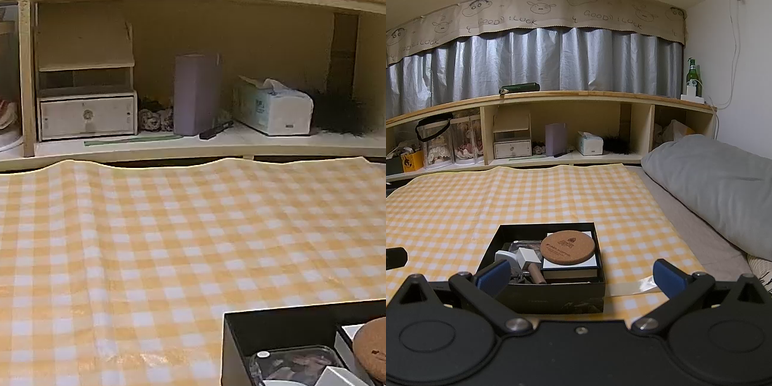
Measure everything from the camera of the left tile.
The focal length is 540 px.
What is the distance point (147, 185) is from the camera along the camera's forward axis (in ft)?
2.56

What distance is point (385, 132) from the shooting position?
105.8 centimetres

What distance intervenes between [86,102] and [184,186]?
0.843 ft

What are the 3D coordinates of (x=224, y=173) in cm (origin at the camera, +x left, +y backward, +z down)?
(-4.7, -82.9, -3.0)

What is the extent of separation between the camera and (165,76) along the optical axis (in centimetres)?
105.0

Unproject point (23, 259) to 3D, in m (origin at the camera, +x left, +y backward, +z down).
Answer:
(0.190, -0.582, 0.070)

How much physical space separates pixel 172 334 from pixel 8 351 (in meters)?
0.15

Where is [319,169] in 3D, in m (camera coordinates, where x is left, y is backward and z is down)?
(-0.207, -0.880, -0.042)

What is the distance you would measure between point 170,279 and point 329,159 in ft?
1.61

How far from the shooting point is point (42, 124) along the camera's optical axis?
2.957 feet

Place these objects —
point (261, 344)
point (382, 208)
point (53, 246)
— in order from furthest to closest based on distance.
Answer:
point (382, 208) > point (53, 246) > point (261, 344)

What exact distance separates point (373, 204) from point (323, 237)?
0.15 meters

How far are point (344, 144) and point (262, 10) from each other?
338 mm

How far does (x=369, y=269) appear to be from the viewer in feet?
1.99

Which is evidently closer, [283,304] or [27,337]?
[27,337]

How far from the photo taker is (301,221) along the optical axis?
2.318 feet

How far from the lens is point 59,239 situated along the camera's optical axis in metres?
0.63

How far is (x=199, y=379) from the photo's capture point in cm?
42.9

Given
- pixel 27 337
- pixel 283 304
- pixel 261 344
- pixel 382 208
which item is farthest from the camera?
pixel 382 208

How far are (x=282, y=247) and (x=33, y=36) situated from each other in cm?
48.9

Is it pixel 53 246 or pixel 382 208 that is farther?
pixel 382 208

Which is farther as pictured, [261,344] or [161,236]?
[161,236]

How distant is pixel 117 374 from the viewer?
42.9cm
